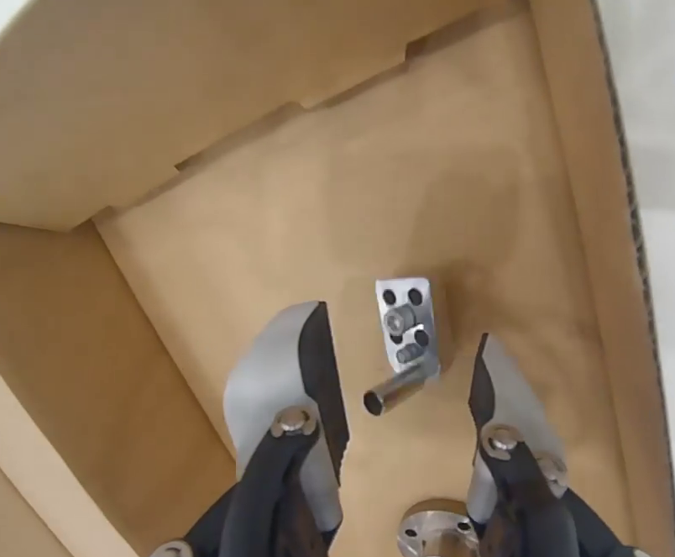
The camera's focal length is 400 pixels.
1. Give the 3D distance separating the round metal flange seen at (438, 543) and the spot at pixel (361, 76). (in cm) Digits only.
20.4
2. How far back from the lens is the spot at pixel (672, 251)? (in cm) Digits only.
11.8
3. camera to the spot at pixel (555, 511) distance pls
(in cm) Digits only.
6.6
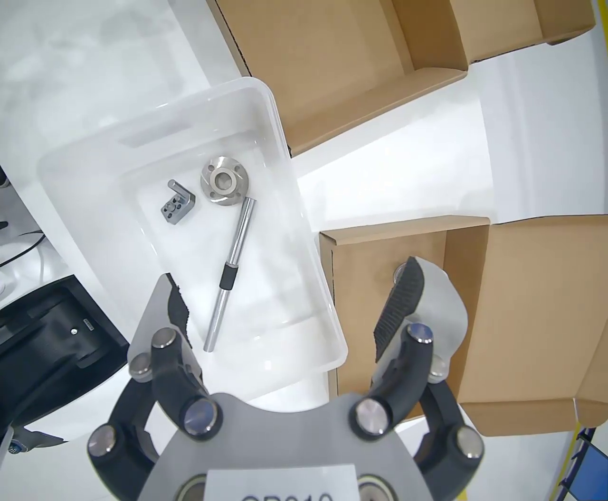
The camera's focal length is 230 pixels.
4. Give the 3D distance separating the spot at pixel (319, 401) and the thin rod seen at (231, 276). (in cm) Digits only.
28.9
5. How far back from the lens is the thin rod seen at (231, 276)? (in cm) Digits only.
30.3
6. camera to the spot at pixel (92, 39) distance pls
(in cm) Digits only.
21.8
